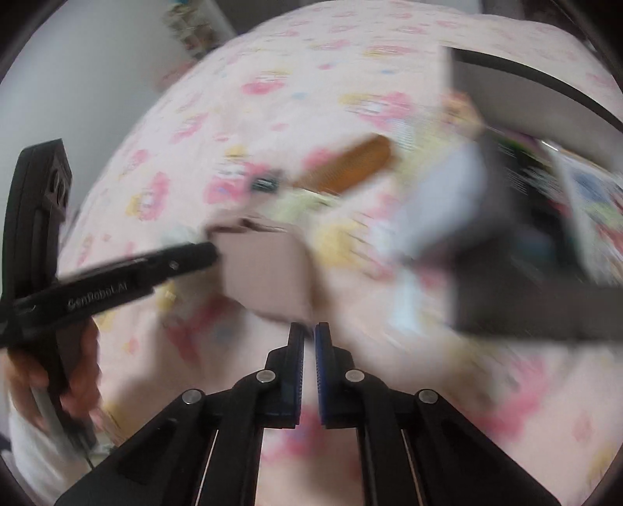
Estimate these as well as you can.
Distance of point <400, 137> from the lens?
About 0.196 m
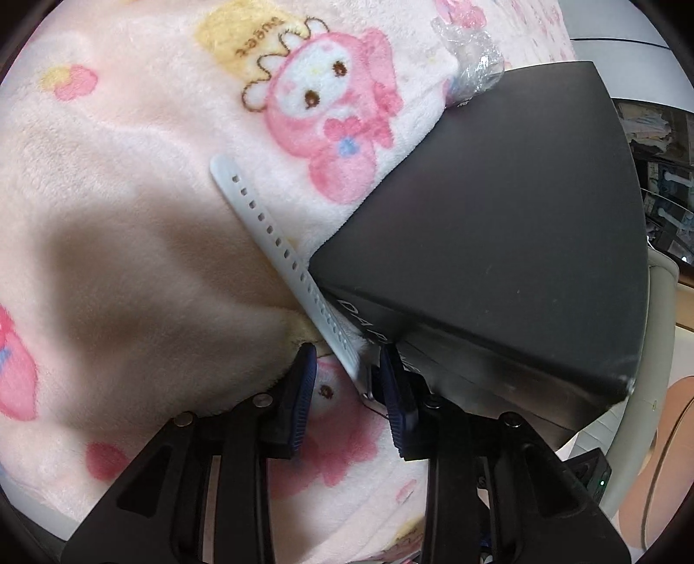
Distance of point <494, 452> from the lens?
About 0.066 m
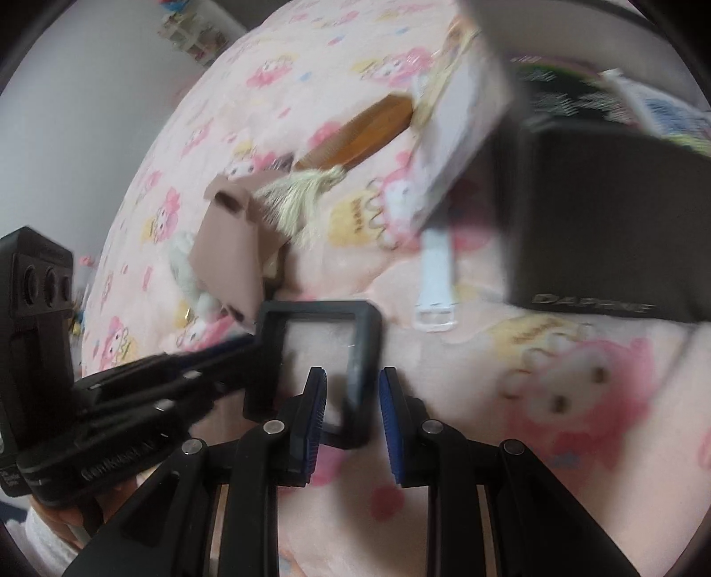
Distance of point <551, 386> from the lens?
About 0.087 m
